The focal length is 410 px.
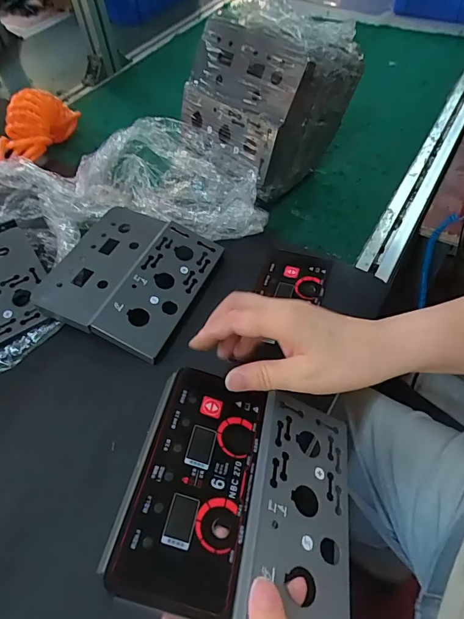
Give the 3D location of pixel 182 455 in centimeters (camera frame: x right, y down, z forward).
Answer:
(-3.3, 9.7, 27.3)

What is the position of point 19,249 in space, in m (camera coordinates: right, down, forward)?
(-0.240, -0.067, 0.465)

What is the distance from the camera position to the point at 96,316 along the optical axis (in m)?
0.389

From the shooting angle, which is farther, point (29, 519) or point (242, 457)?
point (29, 519)

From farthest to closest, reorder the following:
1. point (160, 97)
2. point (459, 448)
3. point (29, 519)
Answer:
point (160, 97) → point (459, 448) → point (29, 519)

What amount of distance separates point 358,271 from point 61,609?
1.289 feet

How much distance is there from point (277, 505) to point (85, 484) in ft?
0.539

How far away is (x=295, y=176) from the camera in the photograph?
540mm

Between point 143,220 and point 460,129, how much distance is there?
0.513m

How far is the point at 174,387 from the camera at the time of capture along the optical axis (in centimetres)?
30.7

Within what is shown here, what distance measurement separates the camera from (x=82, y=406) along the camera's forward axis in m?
0.371

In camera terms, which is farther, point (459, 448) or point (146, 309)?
point (459, 448)

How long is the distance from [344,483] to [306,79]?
407mm

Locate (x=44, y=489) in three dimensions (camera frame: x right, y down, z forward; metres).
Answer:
(-0.152, 0.146, 0.333)

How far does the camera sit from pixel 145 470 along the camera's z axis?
10.34 inches

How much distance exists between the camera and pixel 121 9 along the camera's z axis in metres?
0.955

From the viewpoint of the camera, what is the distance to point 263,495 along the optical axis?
0.877 feet

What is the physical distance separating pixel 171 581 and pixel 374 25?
43.05 inches

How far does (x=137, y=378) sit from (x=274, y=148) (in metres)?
0.301

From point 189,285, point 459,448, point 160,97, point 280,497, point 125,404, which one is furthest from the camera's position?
point 160,97

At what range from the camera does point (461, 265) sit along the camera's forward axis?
545 millimetres

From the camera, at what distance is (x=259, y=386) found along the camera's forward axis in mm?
284

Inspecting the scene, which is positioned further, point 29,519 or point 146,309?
point 146,309
